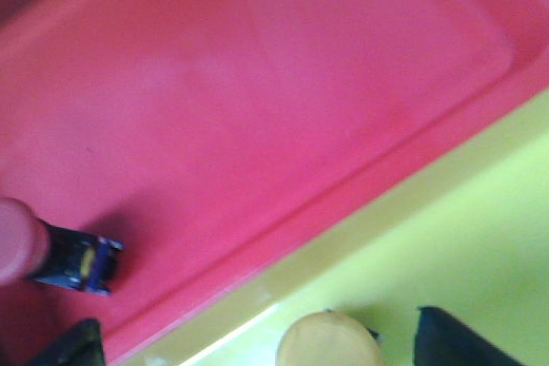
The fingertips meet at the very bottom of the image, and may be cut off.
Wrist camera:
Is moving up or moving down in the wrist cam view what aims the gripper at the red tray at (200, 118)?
up
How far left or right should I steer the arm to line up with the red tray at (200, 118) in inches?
left 1.3 inches
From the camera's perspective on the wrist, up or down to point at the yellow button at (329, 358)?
down
